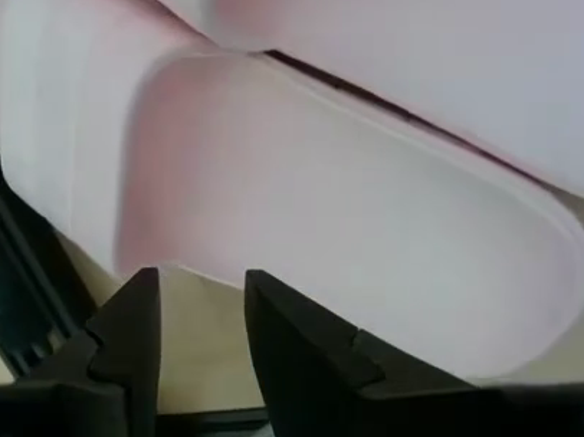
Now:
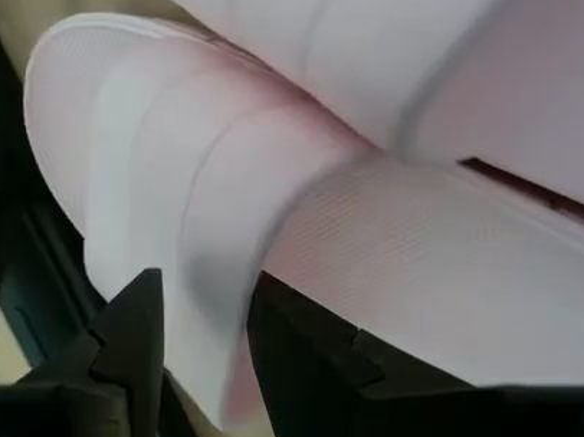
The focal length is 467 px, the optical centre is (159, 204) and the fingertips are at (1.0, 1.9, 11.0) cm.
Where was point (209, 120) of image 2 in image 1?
[91, 30]
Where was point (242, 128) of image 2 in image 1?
[112, 32]
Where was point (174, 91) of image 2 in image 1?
[64, 10]
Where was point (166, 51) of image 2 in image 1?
out of view
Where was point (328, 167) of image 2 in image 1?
[169, 50]
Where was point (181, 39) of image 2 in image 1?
out of view
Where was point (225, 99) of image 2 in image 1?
[102, 14]
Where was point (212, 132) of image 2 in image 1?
[92, 40]
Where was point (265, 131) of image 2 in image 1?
[127, 33]
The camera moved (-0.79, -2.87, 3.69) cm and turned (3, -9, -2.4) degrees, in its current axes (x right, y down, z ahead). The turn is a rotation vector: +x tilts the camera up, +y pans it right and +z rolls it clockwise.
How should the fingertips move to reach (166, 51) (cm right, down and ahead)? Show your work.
Match in image 1: out of view, so can't triangulate
Estimated depth ≈ 13.1 cm
Right of the camera = (x - centre x) · depth / focal length = (166 - 159) · 13.1 / 467 = 0.2 cm
Down from the camera = (y - centre y) · depth / focal length = (51 - 204) · 13.1 / 467 = -4.3 cm
From the fingertips = (right, down, depth) - fingertips = (0.2, -4.3, 13.1) - (1.0, 1.9, 11.0) = (-0.8, -6.2, 2.1) cm
Would closing now pinch that exact spot? no
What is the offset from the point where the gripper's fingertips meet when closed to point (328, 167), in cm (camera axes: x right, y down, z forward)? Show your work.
Match in image 1: (169, 50)
Lens distortion: small
Without the rotation = (169, 50) rotated by (-3, 9, 2.4) degrees = (248, 76)
Disparity in y = 76 - 167 = -91 px
Pixels from centre = 76 - 204 = -128 px
Depth = (focal length · move down - pixels from centre · move ahead) / disparity = (467 · (-2.87) - (-128) · 3.69) / (-91) = (-1340.29 - (-472.32)) / (-91) = -867.97 / (-91) = 9.5 cm
Right of the camera = (x - centre x) · depth / focal length = (328 - 159) · 9.5 / 467 = 3.4 cm
Down from the camera = (y - centre y) · depth / focal length = (167 - 204) · 9.5 / 467 = -0.8 cm
From the fingertips = (right, down, depth) - fingertips = (3.4, -0.8, 9.5) - (1.0, 1.9, 11.0) = (2.4, -2.7, -1.5) cm
Would closing now pinch that exact spot? no
